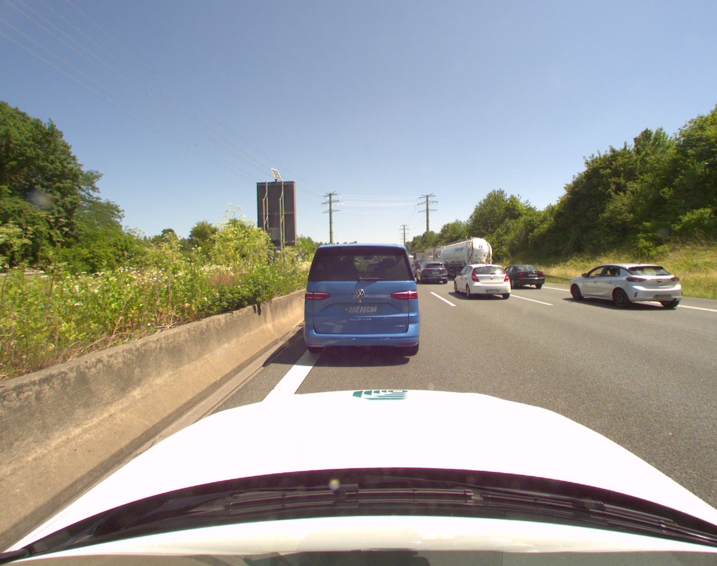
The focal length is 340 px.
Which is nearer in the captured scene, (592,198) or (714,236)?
(714,236)

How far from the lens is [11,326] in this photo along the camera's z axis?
2.81 meters

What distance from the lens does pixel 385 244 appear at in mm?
5170

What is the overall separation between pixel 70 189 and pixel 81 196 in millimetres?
2535

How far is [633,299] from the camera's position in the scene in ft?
33.6

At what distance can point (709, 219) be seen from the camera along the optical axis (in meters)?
20.7

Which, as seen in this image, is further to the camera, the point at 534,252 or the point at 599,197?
the point at 534,252

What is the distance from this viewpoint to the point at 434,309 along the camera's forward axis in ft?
36.1

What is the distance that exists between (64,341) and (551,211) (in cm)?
4883

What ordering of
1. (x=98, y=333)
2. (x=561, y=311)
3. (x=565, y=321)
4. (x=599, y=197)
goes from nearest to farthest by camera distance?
(x=98, y=333) → (x=565, y=321) → (x=561, y=311) → (x=599, y=197)

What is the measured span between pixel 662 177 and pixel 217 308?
119ft

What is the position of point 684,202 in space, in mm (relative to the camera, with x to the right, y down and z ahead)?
(23242, -5662, 22724)

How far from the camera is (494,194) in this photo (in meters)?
64.0

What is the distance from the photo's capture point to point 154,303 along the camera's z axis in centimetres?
412

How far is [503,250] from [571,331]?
5144 cm

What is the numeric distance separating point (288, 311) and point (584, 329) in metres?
6.78

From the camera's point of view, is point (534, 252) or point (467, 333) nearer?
point (467, 333)

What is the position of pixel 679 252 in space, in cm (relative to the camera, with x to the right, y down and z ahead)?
(2101, -197, 2107)

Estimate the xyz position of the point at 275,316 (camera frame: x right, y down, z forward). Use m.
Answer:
(-1.76, 0.70, 7.45)

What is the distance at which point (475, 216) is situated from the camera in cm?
7267

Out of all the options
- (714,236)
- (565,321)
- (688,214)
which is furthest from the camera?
(688,214)

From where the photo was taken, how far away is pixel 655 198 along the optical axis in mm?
27473

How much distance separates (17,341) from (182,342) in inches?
56.1
